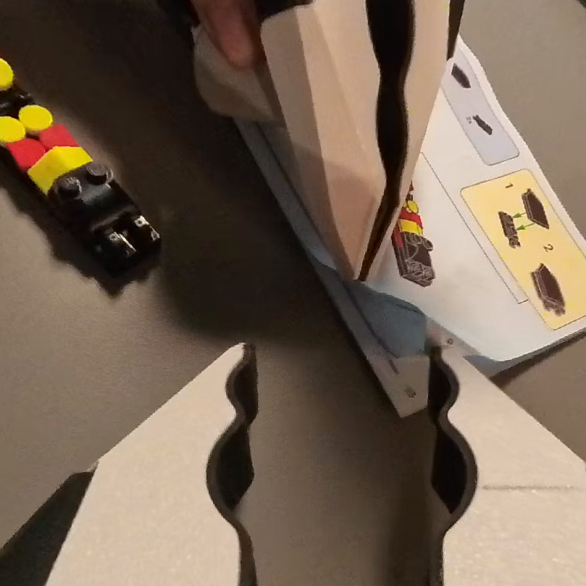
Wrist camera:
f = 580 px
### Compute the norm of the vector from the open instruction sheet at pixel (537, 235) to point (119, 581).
0.185 metres

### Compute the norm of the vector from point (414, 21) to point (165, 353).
0.106 metres

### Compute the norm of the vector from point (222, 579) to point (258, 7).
0.122 metres

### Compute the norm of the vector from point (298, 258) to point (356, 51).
0.058 metres

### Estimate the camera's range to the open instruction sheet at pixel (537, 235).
0.209 metres

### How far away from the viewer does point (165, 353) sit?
0.155 metres

